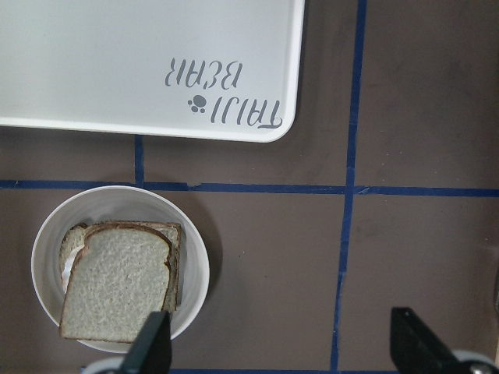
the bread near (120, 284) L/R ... Left.
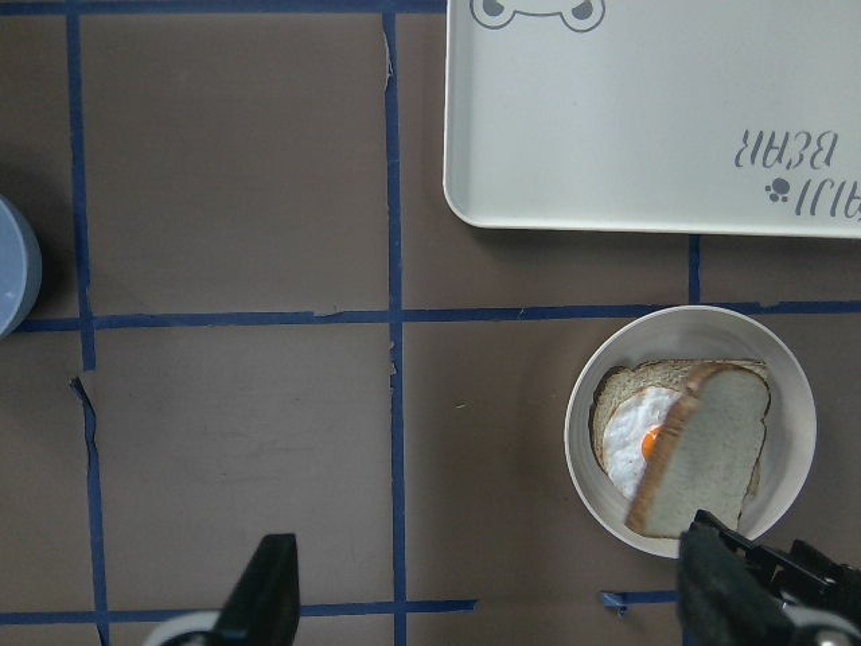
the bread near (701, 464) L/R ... Right.
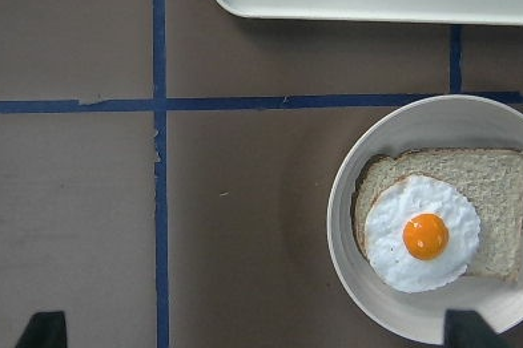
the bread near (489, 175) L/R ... Right.
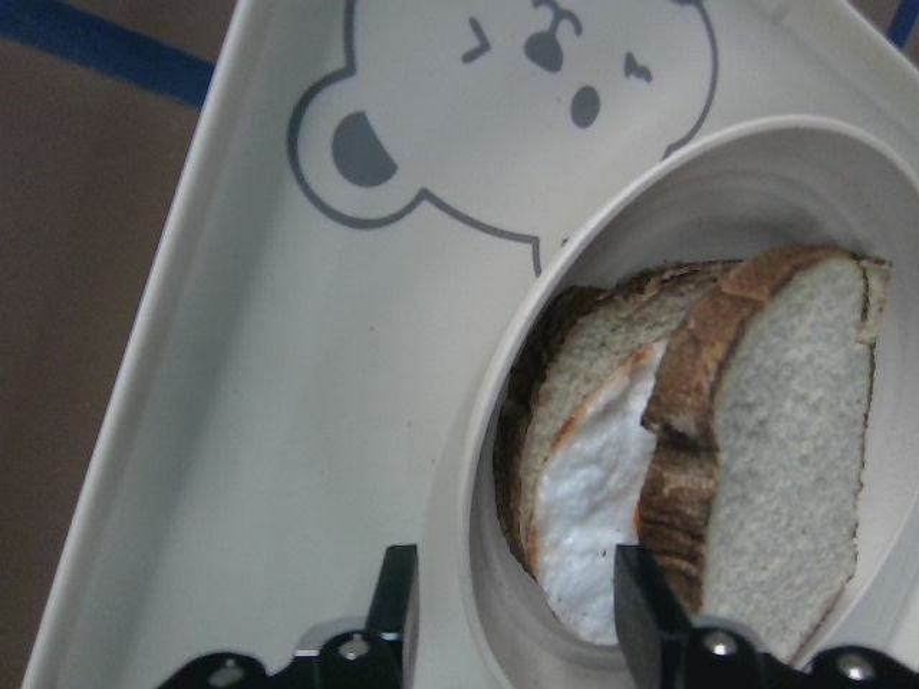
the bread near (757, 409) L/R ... Right.
